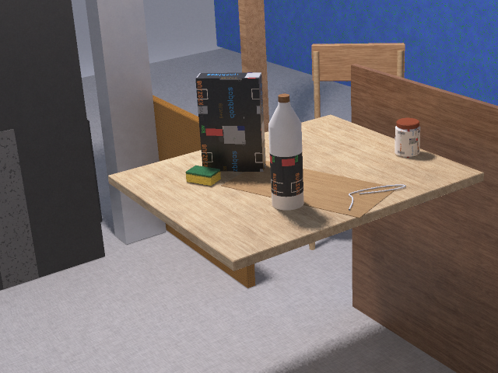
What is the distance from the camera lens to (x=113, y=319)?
3.463 metres

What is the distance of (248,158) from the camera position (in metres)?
2.597

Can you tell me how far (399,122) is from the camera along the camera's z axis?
2637mm

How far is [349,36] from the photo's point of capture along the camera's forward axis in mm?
6080

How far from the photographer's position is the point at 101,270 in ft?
12.628

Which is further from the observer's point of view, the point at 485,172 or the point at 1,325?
the point at 1,325

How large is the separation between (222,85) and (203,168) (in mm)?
252

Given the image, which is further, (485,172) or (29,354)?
(29,354)

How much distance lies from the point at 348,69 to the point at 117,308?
150.1 centimetres

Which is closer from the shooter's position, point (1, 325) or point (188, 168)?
point (188, 168)

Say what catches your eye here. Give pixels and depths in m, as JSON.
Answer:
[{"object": "box", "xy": [231, 121], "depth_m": 2.558}]

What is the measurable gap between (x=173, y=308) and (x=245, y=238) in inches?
54.95

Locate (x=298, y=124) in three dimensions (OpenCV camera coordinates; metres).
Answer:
(0.130, -0.162, 2.270)

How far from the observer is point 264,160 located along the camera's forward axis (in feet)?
8.596

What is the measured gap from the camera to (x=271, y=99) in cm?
604.9

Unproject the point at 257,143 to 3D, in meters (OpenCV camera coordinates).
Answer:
(0.024, -0.128, 2.572)

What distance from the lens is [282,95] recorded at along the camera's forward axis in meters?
2.259

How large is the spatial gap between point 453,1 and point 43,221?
2886mm
